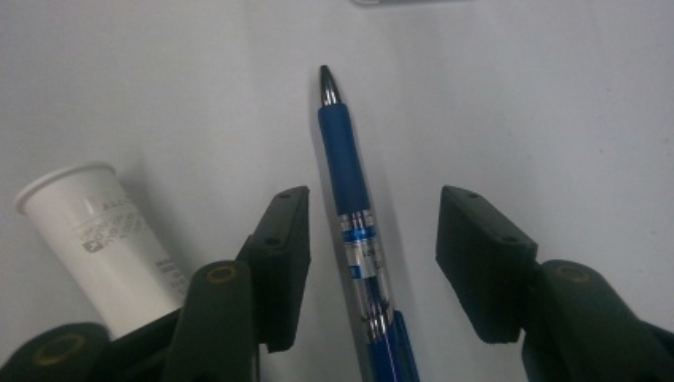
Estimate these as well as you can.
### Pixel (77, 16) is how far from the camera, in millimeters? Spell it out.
one hundred twenty-six millimetres

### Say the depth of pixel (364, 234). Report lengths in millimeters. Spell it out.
one hundred fifteen millimetres

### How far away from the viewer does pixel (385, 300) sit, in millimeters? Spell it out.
one hundred fifteen millimetres

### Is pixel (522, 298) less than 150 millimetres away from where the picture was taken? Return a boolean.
true

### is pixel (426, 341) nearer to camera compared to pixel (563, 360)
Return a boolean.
false

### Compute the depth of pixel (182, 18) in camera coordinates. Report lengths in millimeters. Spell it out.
one hundred twenty-nine millimetres

